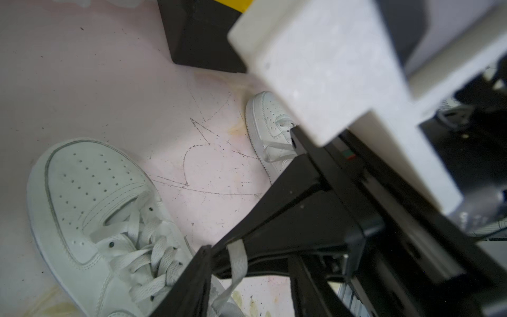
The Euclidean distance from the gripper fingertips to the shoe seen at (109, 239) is 12.1 centimeters.
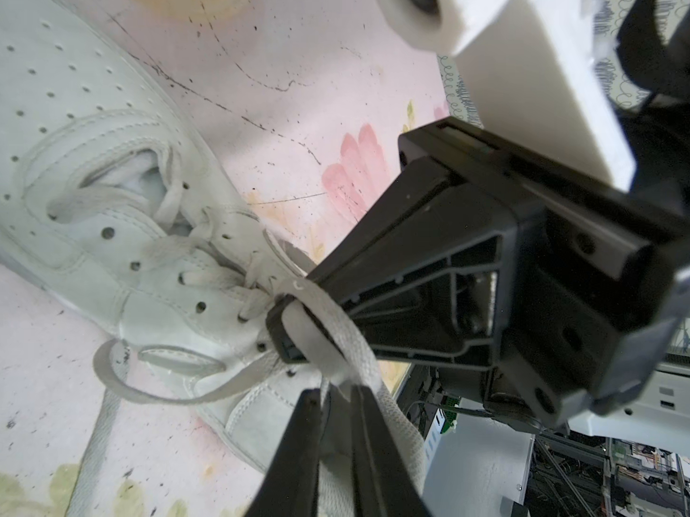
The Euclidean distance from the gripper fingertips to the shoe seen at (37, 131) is 12.4 centimeters.
